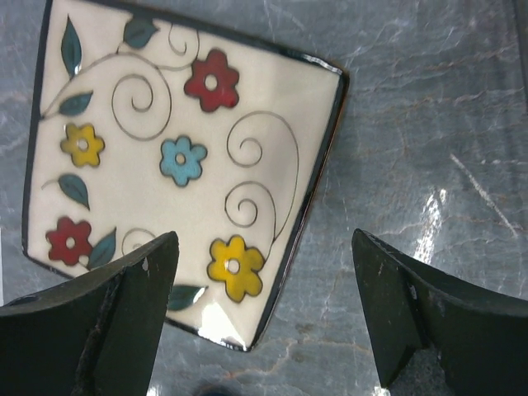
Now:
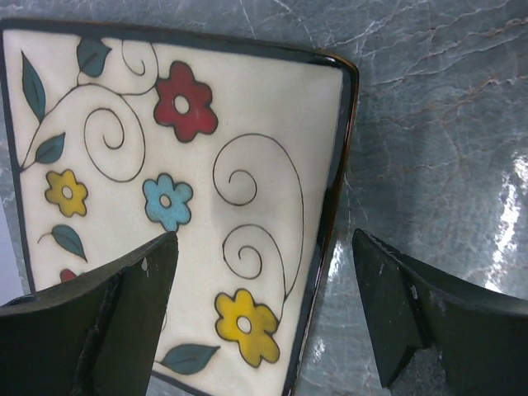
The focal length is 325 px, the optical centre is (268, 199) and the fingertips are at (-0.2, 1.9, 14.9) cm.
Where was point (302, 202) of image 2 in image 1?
[297, 168]
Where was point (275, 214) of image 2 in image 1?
[274, 175]
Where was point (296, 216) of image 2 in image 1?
[291, 178]
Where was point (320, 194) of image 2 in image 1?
[311, 164]
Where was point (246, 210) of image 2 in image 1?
[250, 171]
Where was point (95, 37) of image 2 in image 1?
[147, 17]
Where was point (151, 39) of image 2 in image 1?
[198, 27]
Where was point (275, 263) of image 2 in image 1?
[269, 213]
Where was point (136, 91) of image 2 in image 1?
[173, 66]
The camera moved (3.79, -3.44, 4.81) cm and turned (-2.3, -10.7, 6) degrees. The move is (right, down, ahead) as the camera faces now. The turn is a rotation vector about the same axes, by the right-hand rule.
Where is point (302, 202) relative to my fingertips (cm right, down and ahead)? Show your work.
Same point in image 1: (297, 168)
Lens distortion: small
Without the rotation = (297, 168) rotated by (2.3, 10.7, -6) degrees = (356, 147)
Shift in y = 147 - 202 = -55 px
Pixels from centre = 147 - 199 = -52 px
Depth = (focal length × move down - pixels from centre × move ahead) / shift = (325 × (-3.44) - (-52) × 4.81) / (-55) = (-1118 - (-250.12)) / (-55) = -867.88 / (-55) = 15.8 cm
Right of the camera = (x - centre x) × depth / focal length = (302 - 268) × 15.8 / 325 = 1.7 cm
Down from the camera = (y - centre y) × depth / focal length = (202 - 199) × 15.8 / 325 = 0.1 cm
From the fingertips = (right, down, depth) - fingertips = (1.7, 0.1, 15.8) - (-0.2, 1.9, 14.9) = (1.9, -1.8, 0.9) cm
Is that point where the fingertips would close? no
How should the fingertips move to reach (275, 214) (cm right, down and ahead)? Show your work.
Same point in image 1: (274, 175)
Lens distortion: small
Without the rotation = (274, 175) rotated by (2.3, 10.7, -6) degrees = (332, 157)
Shift in x = 332 - 275 = 57 px
Pixels from centre = 332 - 268 = 64 px
Depth = (focal length × move right - pixels from centre × move ahead) / shift = (325 × 3.79 - 64 × 4.81) / 57 = (1231.75 - 307.84) / 57 = 923.91 / 57 = 16.2 cm
Right of the camera = (x - centre x) × depth / focal length = (275 - 268) × 16.2 / 325 = 0.3 cm
Down from the camera = (y - centre y) × depth / focal length = (214 - 199) × 16.2 / 325 = 0.7 cm
From the fingertips = (right, down, depth) - fingertips = (0.3, 0.7, 16.2) - (-0.2, 1.9, 14.9) = (0.5, -1.2, 1.3) cm
Is that point where the fingertips would close? no
